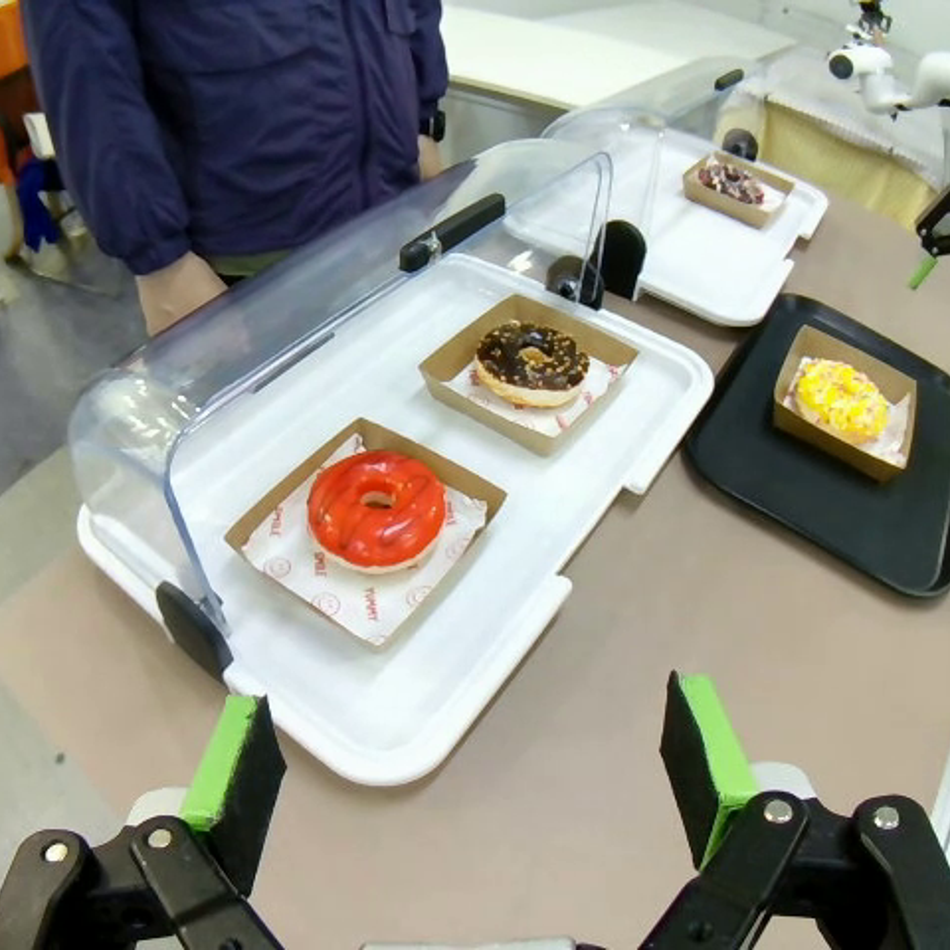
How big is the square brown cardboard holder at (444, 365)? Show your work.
True size ≈ 13.4 cm
Edge pixels: (459, 333), (601, 408)
Size in pixels = √((601 − 459)² + (408 − 333)²) = 161 px
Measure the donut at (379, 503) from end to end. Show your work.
True size ≈ 8.7 cm
Edge pixels: (309, 511), (444, 511)
Size in pixels = 444 − 309 = 135 px
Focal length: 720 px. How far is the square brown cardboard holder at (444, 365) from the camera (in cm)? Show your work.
Depth = focal length × true size / size in pixels = 720 × 13.4 / 161 = 59.9 cm
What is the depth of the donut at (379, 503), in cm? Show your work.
Depth = focal length × true size / size in pixels = 720 × 8.7 / 135 = 46.4 cm
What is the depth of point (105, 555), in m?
0.450
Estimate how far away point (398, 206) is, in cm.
47.6
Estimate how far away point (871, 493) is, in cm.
52.8
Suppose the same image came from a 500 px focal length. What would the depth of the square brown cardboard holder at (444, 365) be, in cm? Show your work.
Depth = focal length × true size / size in pixels = 500 × 13.4 / 161 = 41.6 cm
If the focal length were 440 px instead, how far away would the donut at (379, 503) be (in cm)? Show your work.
Depth = focal length × true size / size in pixels = 440 × 8.7 / 135 = 28.4 cm
